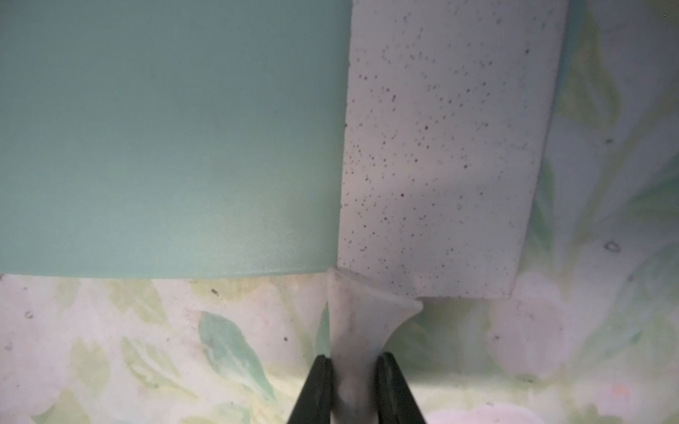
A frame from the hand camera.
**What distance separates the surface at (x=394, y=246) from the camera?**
3.7 inches.

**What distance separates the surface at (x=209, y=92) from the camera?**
3.4 inches.

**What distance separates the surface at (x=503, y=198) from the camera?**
3.5 inches.

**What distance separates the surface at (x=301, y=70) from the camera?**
3.3 inches.

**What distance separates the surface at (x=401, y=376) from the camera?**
3.0 inches.

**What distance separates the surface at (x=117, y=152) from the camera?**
3.7 inches.

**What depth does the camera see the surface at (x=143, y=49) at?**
3.4 inches.

